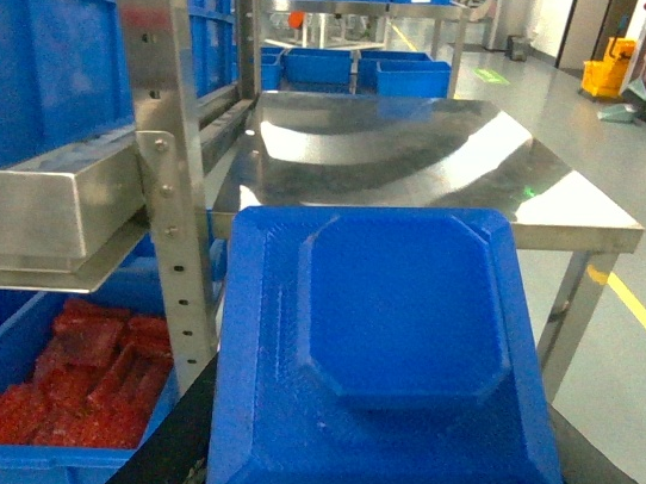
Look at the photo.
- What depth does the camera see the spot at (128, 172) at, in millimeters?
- Somewhere near 455 mm.
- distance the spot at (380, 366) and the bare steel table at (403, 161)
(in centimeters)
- Close to 75.2 cm.
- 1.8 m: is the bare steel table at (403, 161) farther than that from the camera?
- no
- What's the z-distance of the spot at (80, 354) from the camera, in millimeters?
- The depth is 895 mm.
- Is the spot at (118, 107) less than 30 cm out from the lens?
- no
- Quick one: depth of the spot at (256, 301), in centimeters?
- Around 6.6 cm.
